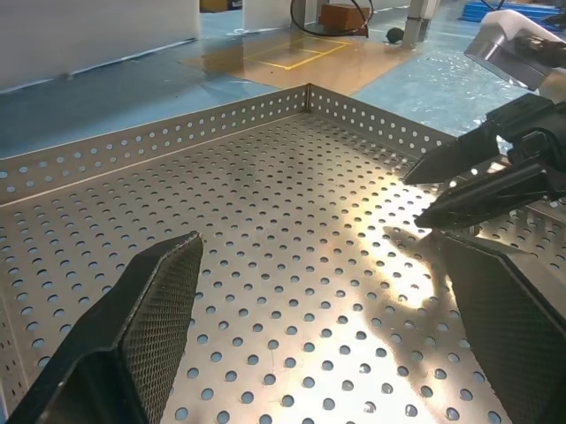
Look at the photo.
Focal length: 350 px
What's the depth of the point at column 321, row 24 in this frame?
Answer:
103.9 cm.
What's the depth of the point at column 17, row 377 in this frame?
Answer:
18.3 cm.
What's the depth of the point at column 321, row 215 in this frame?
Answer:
30.1 cm.
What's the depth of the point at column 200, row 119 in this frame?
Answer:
39.2 cm.
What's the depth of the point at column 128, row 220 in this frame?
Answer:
29.0 cm.
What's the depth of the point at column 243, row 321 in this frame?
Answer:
21.4 cm.
